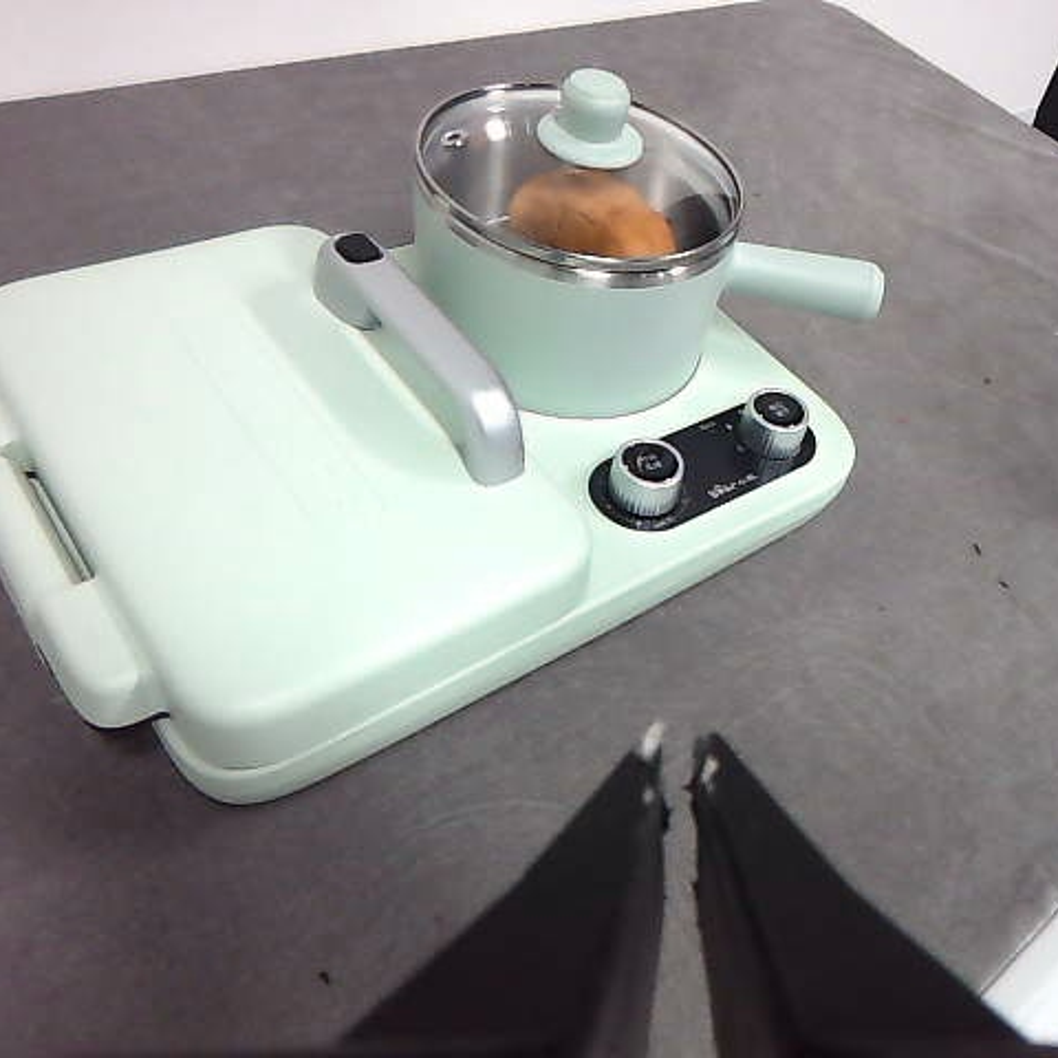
How far does the orange-brown potato lie from the point of view of this shot (centimetres)?
46 cm.
how long is the orange-brown potato
Report lengths in centimetres.
7 cm.
